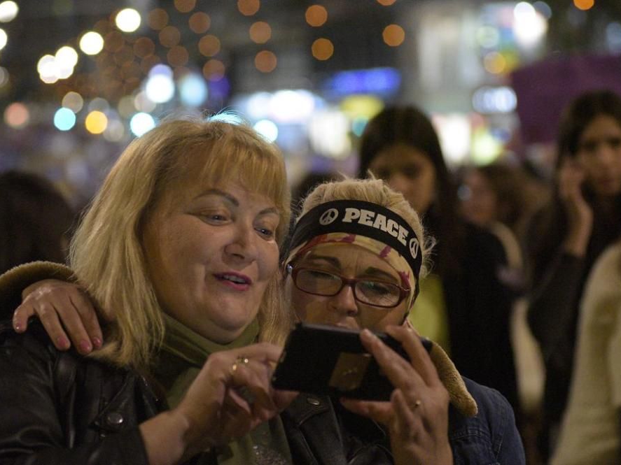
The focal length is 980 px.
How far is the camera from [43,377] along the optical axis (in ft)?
7.69

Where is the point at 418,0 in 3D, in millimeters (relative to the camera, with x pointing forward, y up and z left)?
(41125, 9712, -4505)

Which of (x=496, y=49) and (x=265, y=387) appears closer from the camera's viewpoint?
(x=265, y=387)

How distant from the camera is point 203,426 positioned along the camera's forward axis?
2.21 m

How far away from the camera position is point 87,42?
1289 centimetres

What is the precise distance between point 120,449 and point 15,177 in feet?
10.4

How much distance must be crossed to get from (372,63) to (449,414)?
4481 cm

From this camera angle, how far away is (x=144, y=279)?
8.52ft

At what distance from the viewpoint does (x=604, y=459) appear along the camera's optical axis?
425cm

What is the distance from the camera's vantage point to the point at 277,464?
8.24ft

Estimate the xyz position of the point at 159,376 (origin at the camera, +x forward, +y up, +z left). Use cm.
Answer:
(257, -38, 39)

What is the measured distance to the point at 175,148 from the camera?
8.80 feet

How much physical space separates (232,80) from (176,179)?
50.8 metres

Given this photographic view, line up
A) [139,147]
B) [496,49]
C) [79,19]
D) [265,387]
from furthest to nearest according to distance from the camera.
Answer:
[496,49] → [79,19] → [139,147] → [265,387]

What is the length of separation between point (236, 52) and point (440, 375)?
50832 millimetres

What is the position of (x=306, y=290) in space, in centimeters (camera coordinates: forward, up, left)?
(289, -17, 1)

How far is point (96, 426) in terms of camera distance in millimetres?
2342

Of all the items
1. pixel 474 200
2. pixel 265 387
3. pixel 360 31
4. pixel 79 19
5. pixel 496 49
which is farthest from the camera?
pixel 360 31

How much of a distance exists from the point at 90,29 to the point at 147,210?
12.8 metres

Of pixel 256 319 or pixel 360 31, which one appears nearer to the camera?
pixel 256 319

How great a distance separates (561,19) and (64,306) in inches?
515

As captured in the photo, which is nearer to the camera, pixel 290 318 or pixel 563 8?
pixel 290 318

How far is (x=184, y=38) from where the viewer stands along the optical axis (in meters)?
41.3
